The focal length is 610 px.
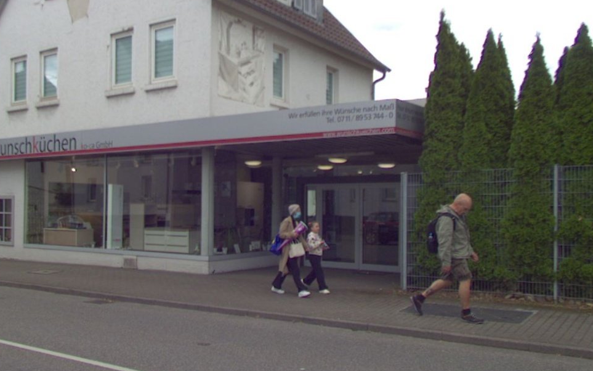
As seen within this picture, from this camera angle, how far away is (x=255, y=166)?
23469mm

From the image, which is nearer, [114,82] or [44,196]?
[114,82]

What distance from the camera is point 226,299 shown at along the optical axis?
10.2 meters

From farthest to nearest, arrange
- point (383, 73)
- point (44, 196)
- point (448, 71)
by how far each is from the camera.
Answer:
point (383, 73), point (44, 196), point (448, 71)

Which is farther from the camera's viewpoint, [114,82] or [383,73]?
[383,73]

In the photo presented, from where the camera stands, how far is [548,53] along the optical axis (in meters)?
10.7

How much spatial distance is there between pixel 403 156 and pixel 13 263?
37.7 ft

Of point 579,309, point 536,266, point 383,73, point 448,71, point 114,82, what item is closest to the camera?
point 579,309

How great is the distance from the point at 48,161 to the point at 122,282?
7.72 meters

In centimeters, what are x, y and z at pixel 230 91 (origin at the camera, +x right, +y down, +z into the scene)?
(-159, -217, 1456)

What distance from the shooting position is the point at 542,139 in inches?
409

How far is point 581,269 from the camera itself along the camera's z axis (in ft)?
33.0

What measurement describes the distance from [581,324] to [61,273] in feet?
34.3

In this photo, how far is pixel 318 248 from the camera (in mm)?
11480

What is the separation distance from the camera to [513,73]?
443 inches

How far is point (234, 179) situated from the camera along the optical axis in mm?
19706

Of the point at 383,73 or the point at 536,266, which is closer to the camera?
the point at 536,266

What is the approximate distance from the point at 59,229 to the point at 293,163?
26.1 ft

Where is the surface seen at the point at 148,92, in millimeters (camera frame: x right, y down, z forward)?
(-3663, -2245, 14873)

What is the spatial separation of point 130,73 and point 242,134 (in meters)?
4.38

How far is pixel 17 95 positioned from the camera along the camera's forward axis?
1793 cm

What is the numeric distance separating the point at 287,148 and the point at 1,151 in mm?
8722

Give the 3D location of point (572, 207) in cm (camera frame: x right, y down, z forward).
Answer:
(420, 35, 1022)
